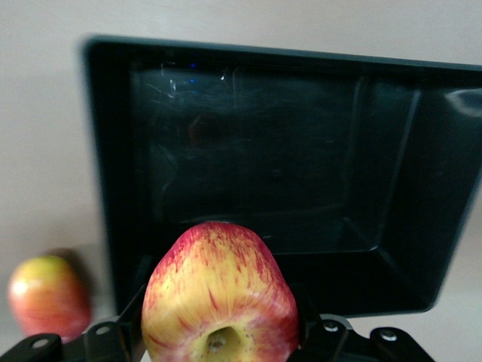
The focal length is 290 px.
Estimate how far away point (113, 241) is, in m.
0.230
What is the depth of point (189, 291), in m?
0.111
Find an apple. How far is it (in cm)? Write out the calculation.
Position in the image: (218, 283)
Edge pixels: (145, 291), (291, 291)
Span in pixels = 291 − 145 = 146 px
Actual span ≈ 6.2 cm
Distance from the camera = focal length × actual span / span in pixels = 290 × 6.2 / 146 = 12.3 cm
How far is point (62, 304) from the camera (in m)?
0.303
